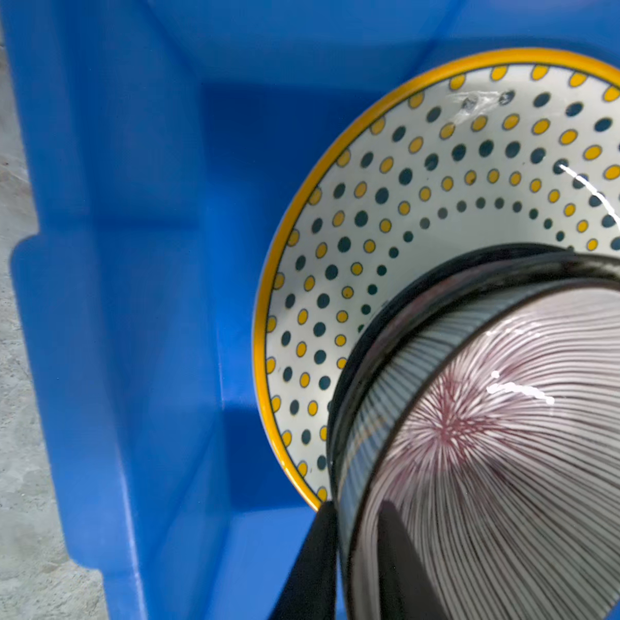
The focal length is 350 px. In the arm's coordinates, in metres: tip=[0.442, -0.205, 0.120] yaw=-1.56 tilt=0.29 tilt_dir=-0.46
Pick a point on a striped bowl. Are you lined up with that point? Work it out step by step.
Striped bowl: pixel (510, 429)
Spot straight below the gripper: (353, 521)
Gap right in the image ≈ 0.064 m
Gap up in the image ≈ 0.004 m
Image right, in the arm's axes = (cos(yaw), sin(yaw)) = (cos(-1.56), sin(-1.56)) = (0.011, -1.000)
Image up, in the arm's axes = (-sin(yaw), cos(yaw)) = (1.000, 0.011)
Move = gap right × image right + gap up × image up = 0.064 × (0.011, -1.000) + 0.004 × (1.000, 0.011) = (0.005, -0.064) m
New position = tip + move = (0.442, -0.205) + (0.005, -0.064) = (0.447, -0.269) m
Length of the move = √(0.005² + (-0.064)²) = 0.064 m
Lined up (within 0.02 m)? 0.064 ≥ 0.02, so no
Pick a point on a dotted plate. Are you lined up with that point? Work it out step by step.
Dotted plate: pixel (457, 160)
Spot straight below the gripper: (353, 521)
Gap right in the image ≈ 0.052 m
Gap up in the image ≈ 0.099 m
Image right, in the arm's axes = (cos(yaw), sin(yaw)) = (cos(-1.56), sin(-1.56)) = (0.011, -1.000)
Image up, in the arm's axes = (-sin(yaw), cos(yaw)) = (1.000, 0.011)
Move = gap right × image right + gap up × image up = 0.052 × (0.011, -1.000) + 0.099 × (1.000, 0.011) = (0.100, -0.051) m
New position = tip + move = (0.442, -0.205) + (0.100, -0.051) = (0.542, -0.256) m
Length of the move = √(0.100² + (-0.051)²) = 0.112 m
Lined up (within 0.02 m)? 0.112 ≥ 0.02, so no
